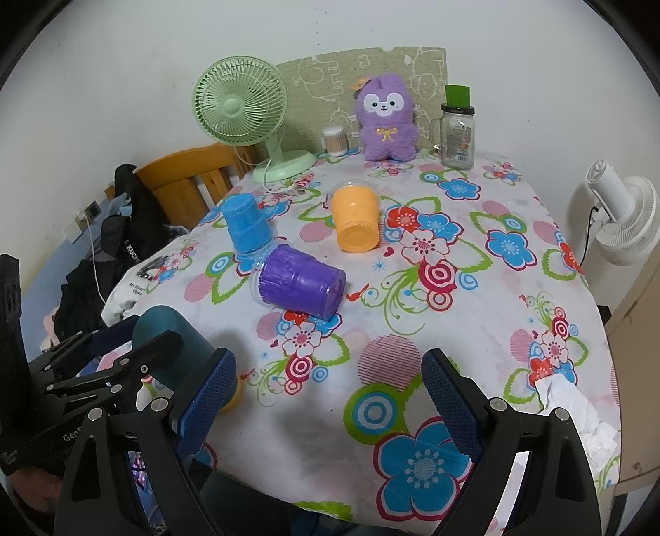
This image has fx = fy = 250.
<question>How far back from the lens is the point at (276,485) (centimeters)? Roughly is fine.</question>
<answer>It's 16 cm away.</answer>
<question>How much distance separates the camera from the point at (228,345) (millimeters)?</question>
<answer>It's 271 mm away.</answer>
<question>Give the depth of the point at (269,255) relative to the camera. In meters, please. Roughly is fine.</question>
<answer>The camera is 0.25 m from the point at (269,255).</answer>
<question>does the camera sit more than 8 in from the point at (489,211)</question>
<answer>Yes</answer>
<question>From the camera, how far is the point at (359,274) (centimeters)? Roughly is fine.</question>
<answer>31 cm or so.</answer>
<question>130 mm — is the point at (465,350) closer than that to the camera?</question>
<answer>No</answer>
